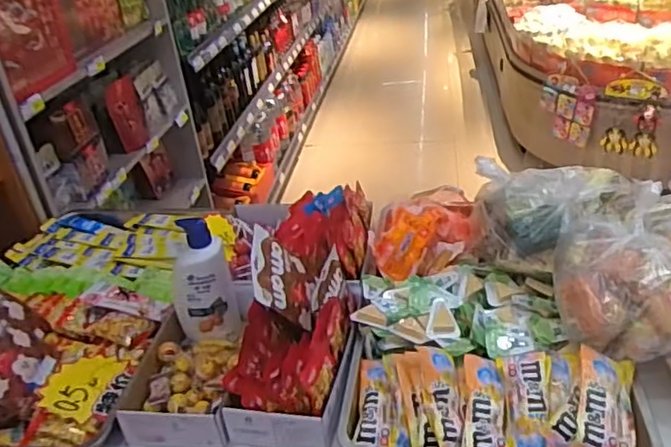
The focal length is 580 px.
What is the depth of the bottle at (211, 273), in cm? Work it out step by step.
Endpoints: (186, 218), (213, 339)
Actual size ≈ 19.5 cm
Size in the image = sqrt((213 - 186)^2 + (339 - 218)^2) = 124 px
Distance = focal length * actual size / size in the image = 580 * 19.5 / 124 = 91.2 cm
